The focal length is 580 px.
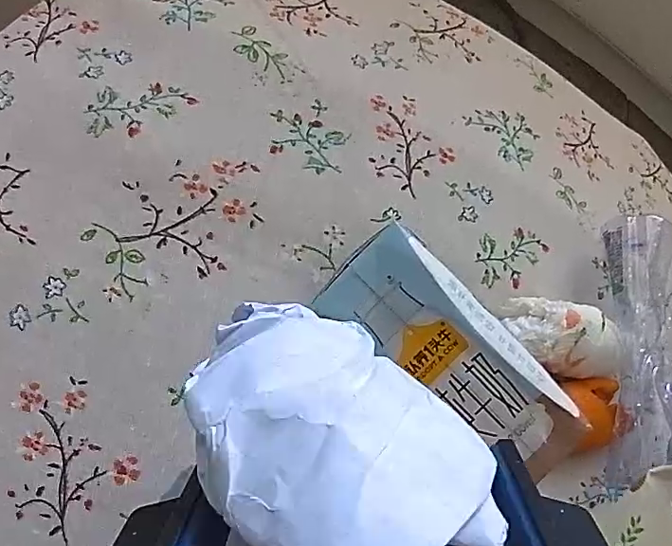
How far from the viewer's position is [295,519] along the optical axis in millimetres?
84

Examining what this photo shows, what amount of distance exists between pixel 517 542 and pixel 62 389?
0.176m

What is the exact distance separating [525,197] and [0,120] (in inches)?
10.92

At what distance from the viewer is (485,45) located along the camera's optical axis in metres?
0.360

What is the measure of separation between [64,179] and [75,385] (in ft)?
0.293

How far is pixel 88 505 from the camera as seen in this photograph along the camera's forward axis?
0.614 feet

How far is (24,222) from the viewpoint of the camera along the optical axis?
218mm

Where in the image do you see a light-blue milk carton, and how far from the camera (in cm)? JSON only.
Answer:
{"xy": [441, 338], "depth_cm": 22.4}

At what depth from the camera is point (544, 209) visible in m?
0.323

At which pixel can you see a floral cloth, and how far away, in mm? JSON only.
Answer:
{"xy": [32, 261], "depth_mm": 214}

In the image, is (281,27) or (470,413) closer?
(470,413)

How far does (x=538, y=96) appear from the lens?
0.365 meters

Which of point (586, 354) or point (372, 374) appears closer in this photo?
point (372, 374)

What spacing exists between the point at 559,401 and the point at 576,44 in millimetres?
873

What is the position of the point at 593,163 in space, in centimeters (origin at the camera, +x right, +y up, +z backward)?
(17.4, 7.7, -36.6)

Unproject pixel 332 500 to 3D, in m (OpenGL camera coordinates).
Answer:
(-0.001, -0.035, -0.085)

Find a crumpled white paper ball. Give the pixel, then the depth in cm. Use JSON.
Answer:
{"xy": [346, 462], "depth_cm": 8.8}

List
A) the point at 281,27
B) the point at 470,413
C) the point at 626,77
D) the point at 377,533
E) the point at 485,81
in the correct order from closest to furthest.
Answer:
the point at 377,533, the point at 470,413, the point at 281,27, the point at 485,81, the point at 626,77

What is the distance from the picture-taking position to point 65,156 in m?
0.236

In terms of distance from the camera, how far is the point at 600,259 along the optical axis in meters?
0.331
